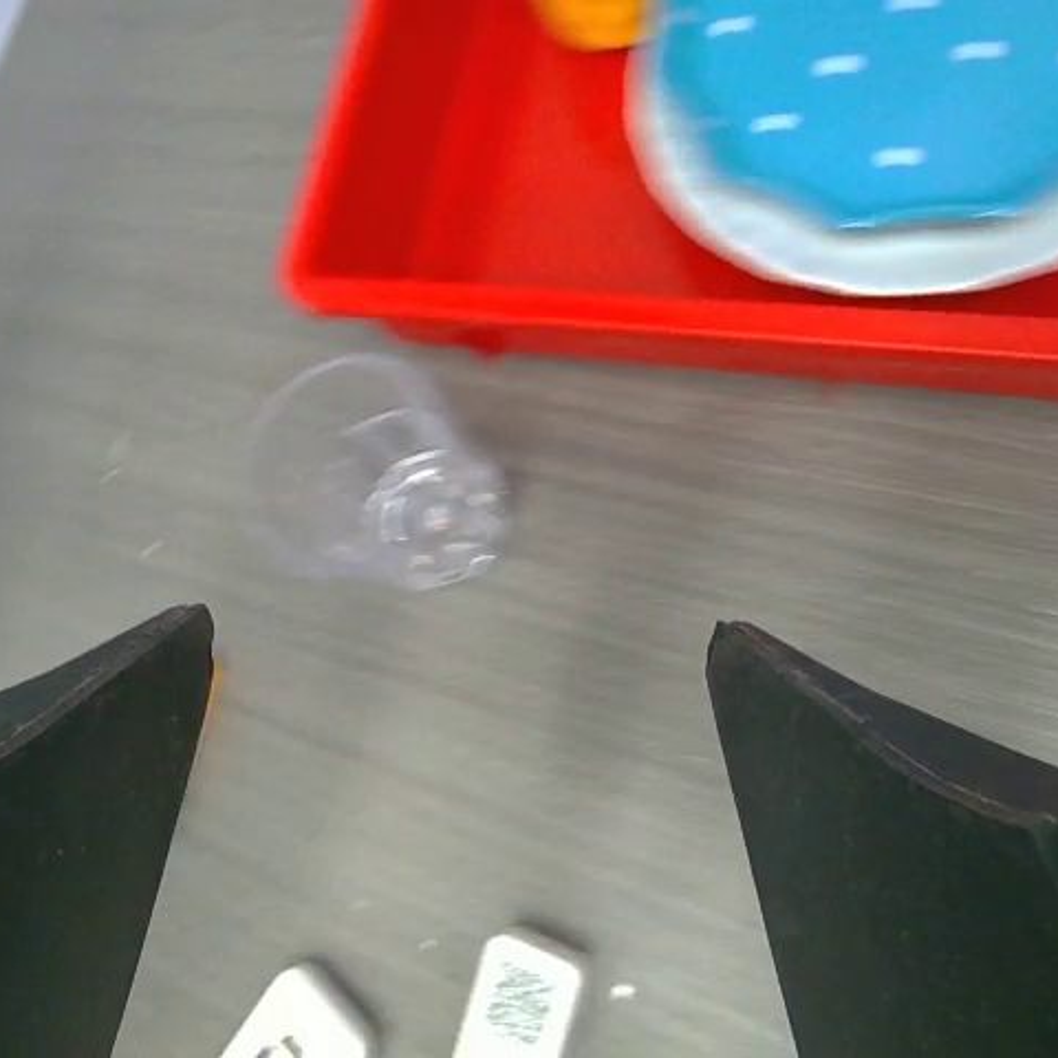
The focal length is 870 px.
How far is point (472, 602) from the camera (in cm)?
37.6
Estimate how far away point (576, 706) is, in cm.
35.0
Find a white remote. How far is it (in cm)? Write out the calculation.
Pixel: (530, 979)
Edges: (471, 988), (573, 1017)
Size in the image = √((573 − 471)² + (1017 − 988)²) = 106 px
Physical size ≈ 3.9 cm
Distance from the camera = focal length × physical size / size in the image = 870 × 3.9 / 106 = 32.0 cm
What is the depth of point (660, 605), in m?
0.346
